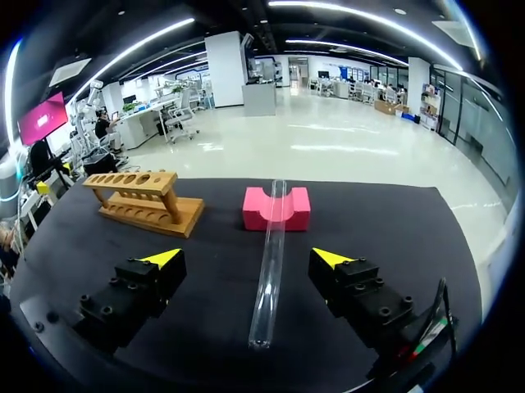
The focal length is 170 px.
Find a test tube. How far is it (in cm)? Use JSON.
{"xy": [265, 310], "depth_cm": 13.7}
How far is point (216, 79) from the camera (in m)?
4.296
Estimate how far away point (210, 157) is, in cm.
218.4
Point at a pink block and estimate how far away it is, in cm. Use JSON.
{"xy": [257, 202], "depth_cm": 21.0}
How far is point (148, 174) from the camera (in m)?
0.195
